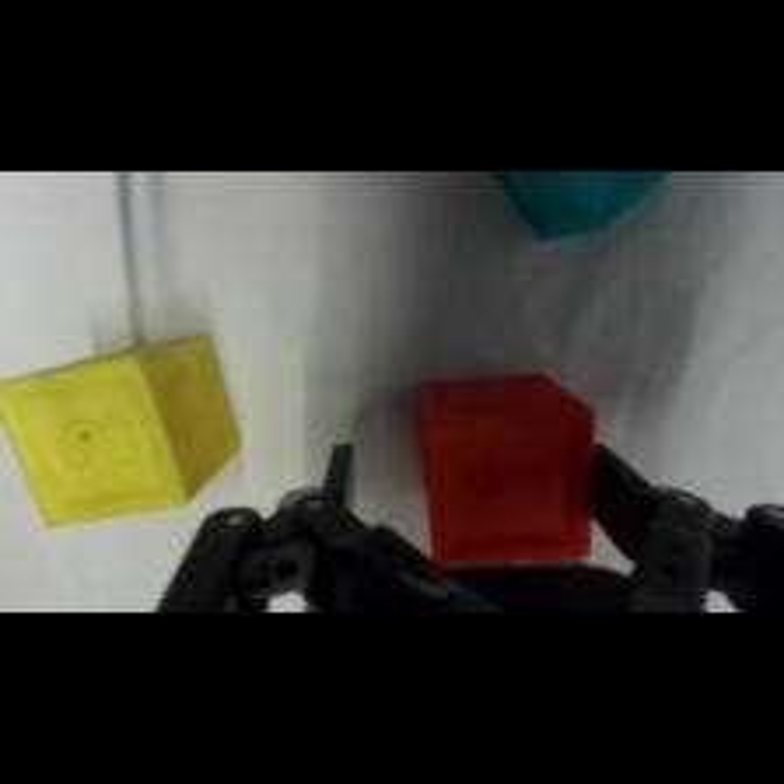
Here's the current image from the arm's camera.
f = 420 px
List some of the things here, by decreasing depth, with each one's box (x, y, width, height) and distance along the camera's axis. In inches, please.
- yellow cube: [0, 336, 238, 189]; 5.8 in
- red cube: [420, 378, 175, 189]; 5.6 in
- teal cube: [497, 172, 175, 66]; 5.3 in

